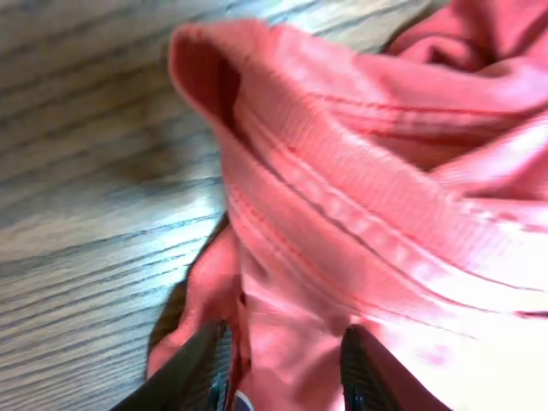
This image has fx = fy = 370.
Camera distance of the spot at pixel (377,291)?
The camera sees the spot at pixel (377,291) at a depth of 10.9 cm.
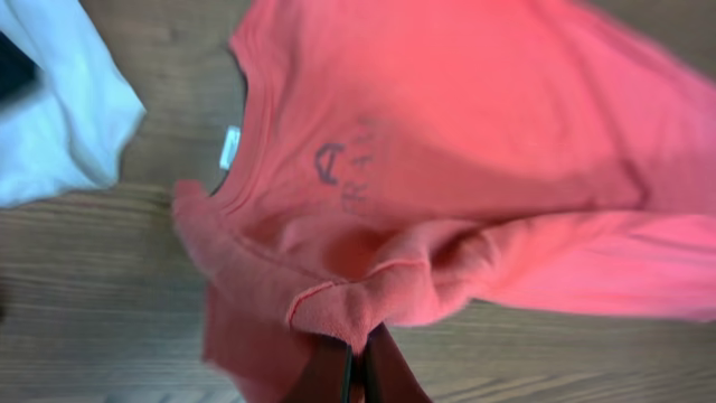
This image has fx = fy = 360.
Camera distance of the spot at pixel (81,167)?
The camera sees the spot at pixel (81,167) at a depth of 24.3 cm.
